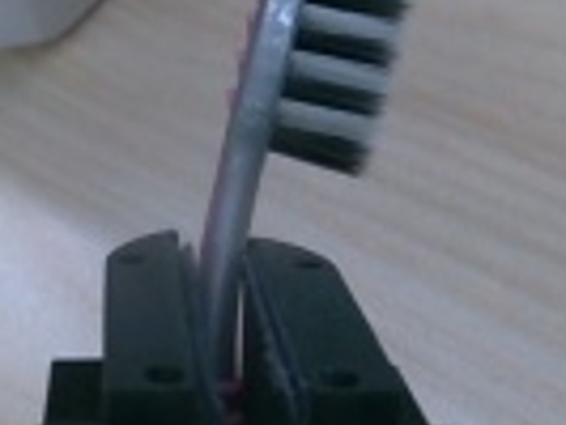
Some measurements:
estimated depth of pixel <210, 112> (inches) = 7.9
pixel <508, 163> camera distance (inches) = 7.9
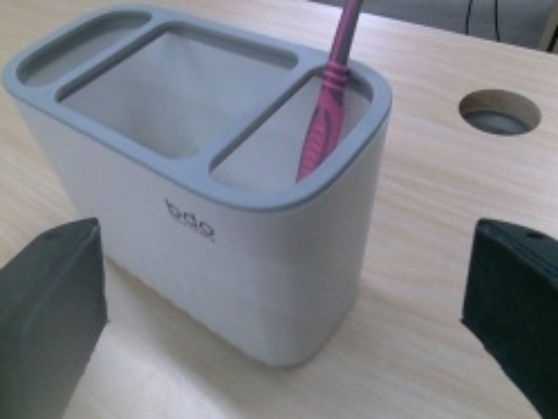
estimated depth of the pink toothbrush at pixel <332, 70> (inches) = 6.6
pixel <187, 408> camera distance (inches) = 8.2
